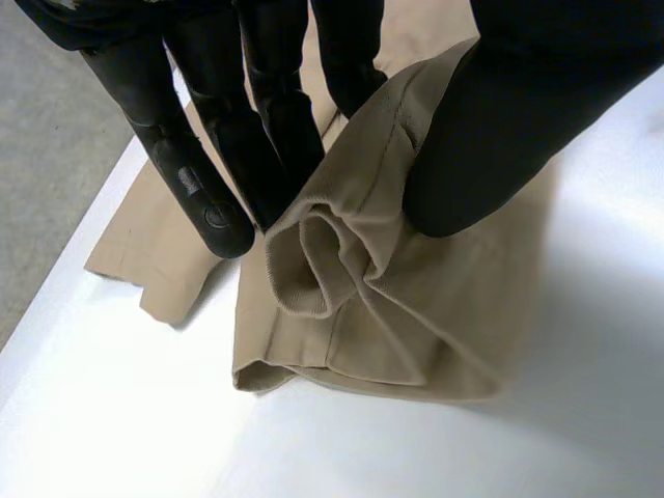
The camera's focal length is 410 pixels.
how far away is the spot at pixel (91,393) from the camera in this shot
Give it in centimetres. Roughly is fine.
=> 41
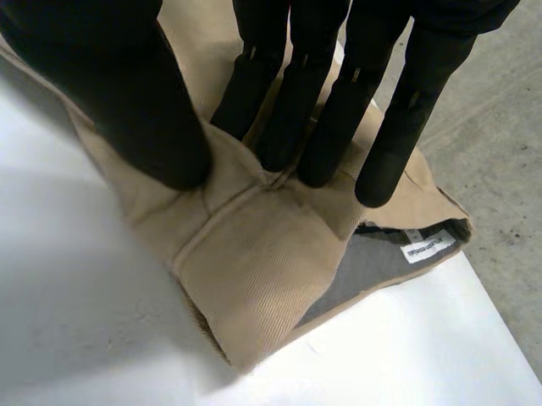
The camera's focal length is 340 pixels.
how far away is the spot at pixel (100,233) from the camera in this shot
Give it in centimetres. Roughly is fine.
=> 14
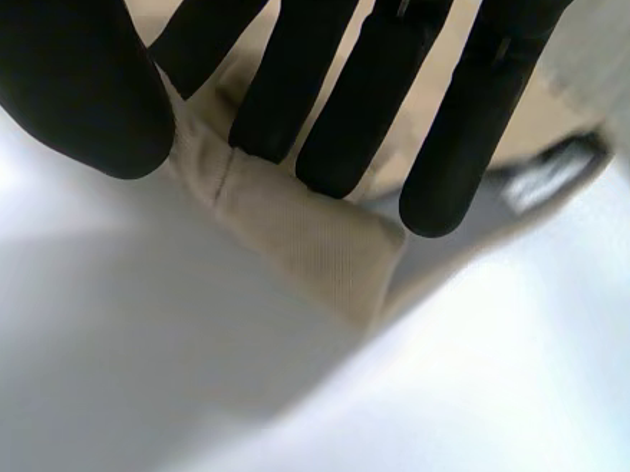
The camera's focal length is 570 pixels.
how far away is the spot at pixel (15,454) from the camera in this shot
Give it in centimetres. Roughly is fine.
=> 16
